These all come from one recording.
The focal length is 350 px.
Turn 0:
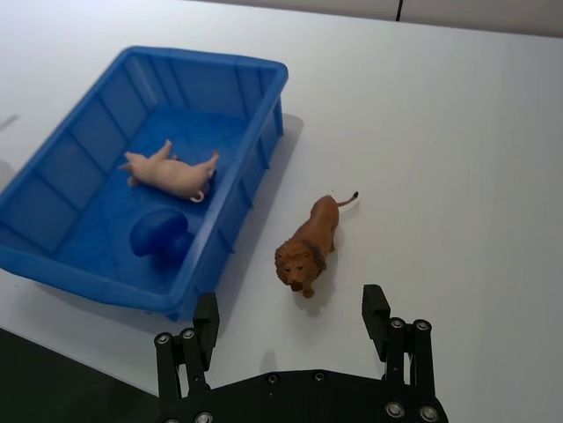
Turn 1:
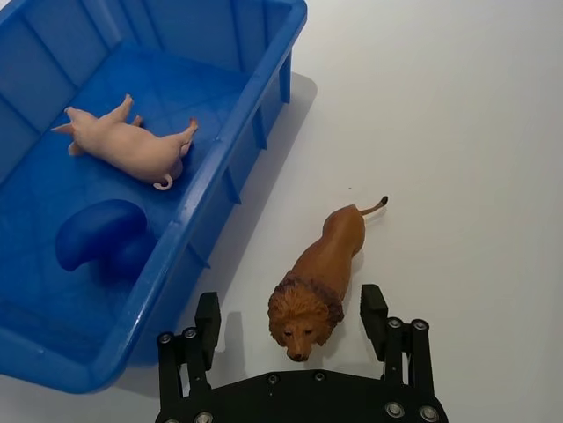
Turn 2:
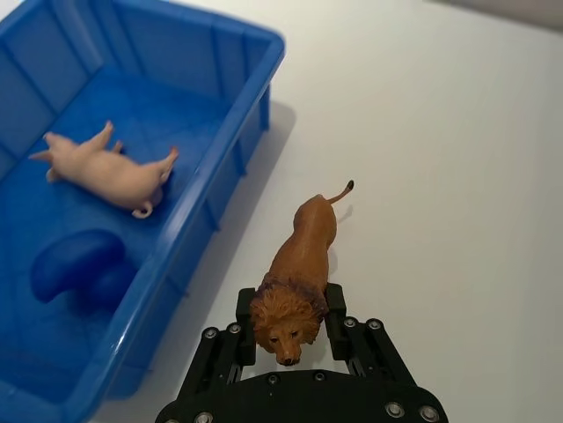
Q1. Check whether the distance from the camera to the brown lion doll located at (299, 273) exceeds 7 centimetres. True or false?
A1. True.

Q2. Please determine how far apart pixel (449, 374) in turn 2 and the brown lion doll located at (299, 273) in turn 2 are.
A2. 11.8 centimetres.

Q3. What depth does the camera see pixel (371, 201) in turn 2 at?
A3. 25.3 centimetres.

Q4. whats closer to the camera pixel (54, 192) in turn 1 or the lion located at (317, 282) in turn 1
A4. The lion located at (317, 282) in turn 1.

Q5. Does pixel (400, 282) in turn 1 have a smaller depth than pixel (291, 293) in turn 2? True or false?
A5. False.

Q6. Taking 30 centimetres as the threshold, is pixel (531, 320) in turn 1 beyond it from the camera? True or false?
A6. False.

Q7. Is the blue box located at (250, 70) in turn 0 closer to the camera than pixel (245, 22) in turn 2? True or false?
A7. False.

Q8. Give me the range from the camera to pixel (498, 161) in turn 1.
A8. 24.7 centimetres.

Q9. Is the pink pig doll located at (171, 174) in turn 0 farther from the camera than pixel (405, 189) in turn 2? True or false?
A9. True.

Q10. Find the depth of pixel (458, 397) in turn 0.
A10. 23.1 centimetres.

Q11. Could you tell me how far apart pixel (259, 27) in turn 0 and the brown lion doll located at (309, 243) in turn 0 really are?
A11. 37.1 centimetres.

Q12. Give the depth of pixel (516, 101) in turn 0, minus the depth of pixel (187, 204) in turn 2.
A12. 19.4 centimetres.

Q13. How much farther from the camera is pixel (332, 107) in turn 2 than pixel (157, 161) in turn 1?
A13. 8.0 centimetres.

